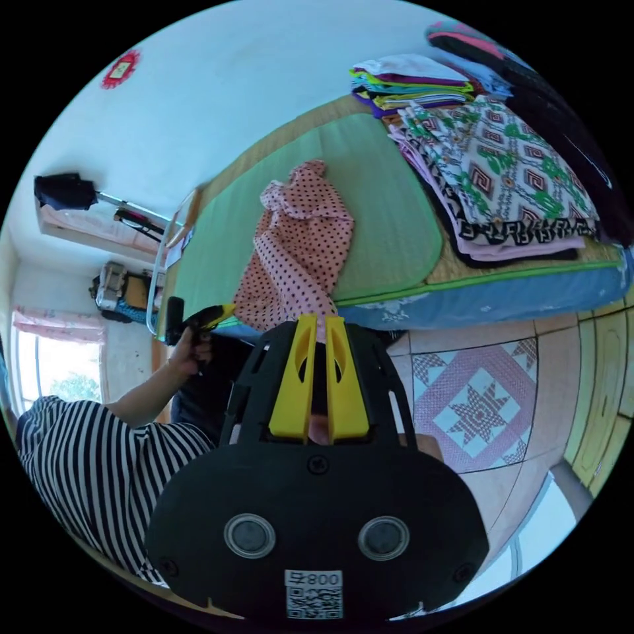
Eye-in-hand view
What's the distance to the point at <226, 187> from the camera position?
Approximately 43in.

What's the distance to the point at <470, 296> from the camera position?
Approximately 16in.

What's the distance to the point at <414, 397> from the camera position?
Approximately 44in.

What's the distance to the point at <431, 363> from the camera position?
Approximately 44in.

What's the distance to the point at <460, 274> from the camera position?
Approximately 15in.

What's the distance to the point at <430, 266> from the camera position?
Approximately 17in.

